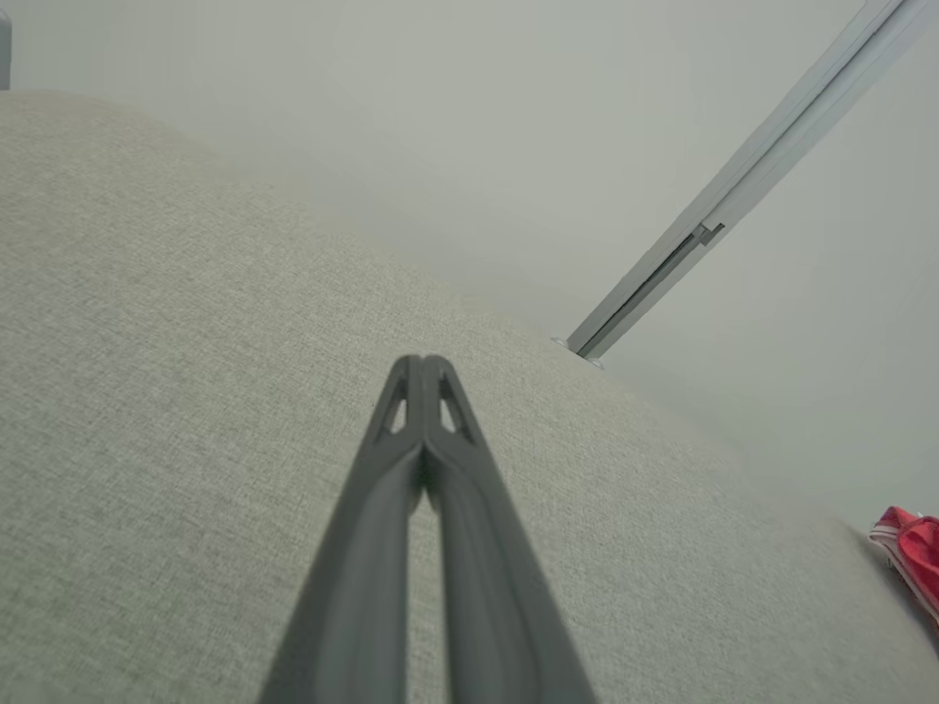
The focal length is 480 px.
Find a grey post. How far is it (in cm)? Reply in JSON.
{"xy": [749, 166], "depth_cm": 61.3}
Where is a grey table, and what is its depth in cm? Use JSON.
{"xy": [55, 391], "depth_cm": 18.4}
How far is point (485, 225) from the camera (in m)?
0.710
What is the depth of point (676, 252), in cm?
69.3
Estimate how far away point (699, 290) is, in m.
0.707
